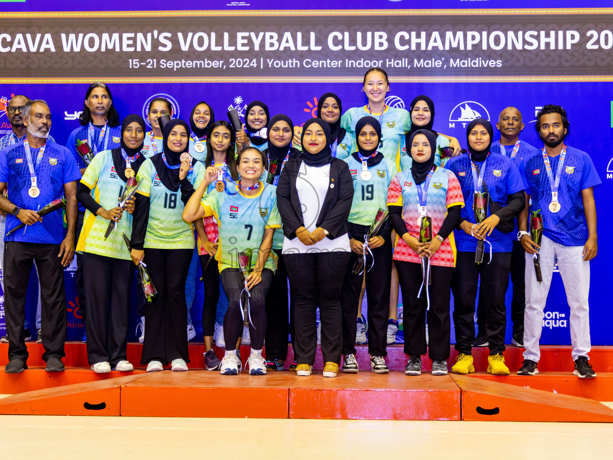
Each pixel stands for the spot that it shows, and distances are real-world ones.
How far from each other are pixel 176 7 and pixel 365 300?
3158 mm

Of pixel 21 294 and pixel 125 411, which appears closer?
pixel 125 411

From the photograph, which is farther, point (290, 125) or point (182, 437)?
point (290, 125)

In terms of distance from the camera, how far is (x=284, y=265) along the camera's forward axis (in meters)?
3.95

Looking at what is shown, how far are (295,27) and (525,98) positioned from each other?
6.95 feet

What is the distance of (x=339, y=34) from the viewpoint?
5049 mm

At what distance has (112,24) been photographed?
5127 millimetres

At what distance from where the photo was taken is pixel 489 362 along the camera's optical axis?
3.98 m

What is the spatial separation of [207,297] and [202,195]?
2.41ft

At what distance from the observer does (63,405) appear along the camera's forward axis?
3.31 meters

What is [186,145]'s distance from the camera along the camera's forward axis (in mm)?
4021

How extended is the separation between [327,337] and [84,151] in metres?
2.47

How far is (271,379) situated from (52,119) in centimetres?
327

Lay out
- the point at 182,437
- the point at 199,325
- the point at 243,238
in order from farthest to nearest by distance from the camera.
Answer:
the point at 199,325
the point at 243,238
the point at 182,437

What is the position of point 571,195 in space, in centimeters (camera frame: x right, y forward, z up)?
(191, 412, 25)

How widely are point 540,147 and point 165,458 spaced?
400cm

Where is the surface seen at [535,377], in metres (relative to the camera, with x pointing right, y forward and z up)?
(1.58, 3.93, -1.02)

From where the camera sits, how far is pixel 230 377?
11.8ft

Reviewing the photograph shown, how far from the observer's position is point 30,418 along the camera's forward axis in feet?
10.6

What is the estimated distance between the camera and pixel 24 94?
16.9 feet

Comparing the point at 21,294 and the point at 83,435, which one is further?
the point at 21,294

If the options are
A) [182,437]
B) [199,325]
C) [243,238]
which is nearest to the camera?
[182,437]

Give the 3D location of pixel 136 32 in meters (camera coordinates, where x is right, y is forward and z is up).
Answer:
(-1.55, 5.11, 1.79)
